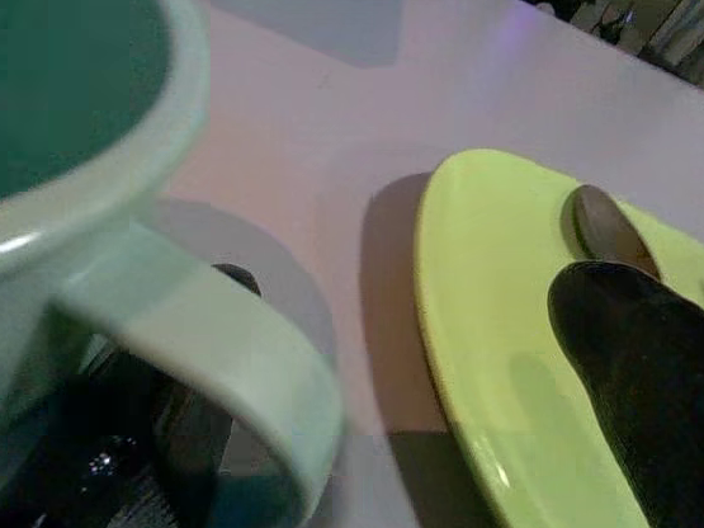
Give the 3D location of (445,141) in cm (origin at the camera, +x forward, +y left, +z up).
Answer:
(25.1, -4.7, 6.1)

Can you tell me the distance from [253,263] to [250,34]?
158mm

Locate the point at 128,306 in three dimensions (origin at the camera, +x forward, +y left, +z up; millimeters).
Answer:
(64, 27, -5)

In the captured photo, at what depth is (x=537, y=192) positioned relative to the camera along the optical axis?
0.719 ft

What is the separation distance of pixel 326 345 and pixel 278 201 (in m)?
0.060

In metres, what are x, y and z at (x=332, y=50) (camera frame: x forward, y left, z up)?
(0.280, 0.011, 0.119)

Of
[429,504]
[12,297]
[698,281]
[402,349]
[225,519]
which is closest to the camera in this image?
[12,297]

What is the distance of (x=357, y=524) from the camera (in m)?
0.112

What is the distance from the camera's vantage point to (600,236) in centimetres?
21.7

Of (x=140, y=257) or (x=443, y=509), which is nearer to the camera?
(x=140, y=257)

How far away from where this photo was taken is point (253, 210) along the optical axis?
0.170m

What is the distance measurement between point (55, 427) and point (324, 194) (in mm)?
134

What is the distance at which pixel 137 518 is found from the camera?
63 mm

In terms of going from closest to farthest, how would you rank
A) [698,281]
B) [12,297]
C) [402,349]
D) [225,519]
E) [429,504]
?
[12,297] → [225,519] → [429,504] → [402,349] → [698,281]

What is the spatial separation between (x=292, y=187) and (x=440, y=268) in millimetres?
63

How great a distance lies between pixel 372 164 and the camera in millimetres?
213

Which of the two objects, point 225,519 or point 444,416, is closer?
point 225,519

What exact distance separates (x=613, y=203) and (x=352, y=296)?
154mm

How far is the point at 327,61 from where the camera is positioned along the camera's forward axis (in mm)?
268

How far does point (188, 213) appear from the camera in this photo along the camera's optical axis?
15.9 cm

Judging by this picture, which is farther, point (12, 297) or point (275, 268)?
point (275, 268)

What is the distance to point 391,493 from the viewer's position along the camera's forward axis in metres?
0.119

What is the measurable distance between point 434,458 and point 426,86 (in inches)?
8.77
